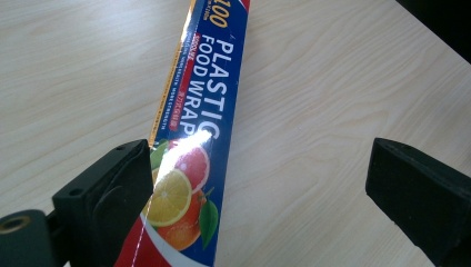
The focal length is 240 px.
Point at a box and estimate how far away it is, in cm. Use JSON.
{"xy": [172, 236], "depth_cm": 12.4}
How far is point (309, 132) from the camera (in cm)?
23.1
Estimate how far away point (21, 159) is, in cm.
17.3
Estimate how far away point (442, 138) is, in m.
0.265
